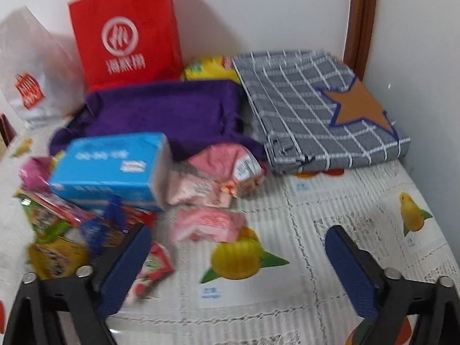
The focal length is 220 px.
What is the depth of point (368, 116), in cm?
33.6
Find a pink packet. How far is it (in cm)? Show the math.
Pixel: (190, 189)
Edges: (167, 187), (229, 196)
Size in the image = sqrt((229 - 167)**2 + (196 - 187)**2) = 63 px
Actual size ~ 7.3 cm
Distance = focal length * actual size / size in the image = 220 * 7.3 / 63 = 25.5 cm
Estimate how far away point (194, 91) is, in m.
0.433
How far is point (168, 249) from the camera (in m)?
0.213
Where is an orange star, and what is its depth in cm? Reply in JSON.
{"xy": [357, 105], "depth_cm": 36.2}
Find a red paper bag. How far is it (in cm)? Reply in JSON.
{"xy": [124, 26], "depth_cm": 33.5}
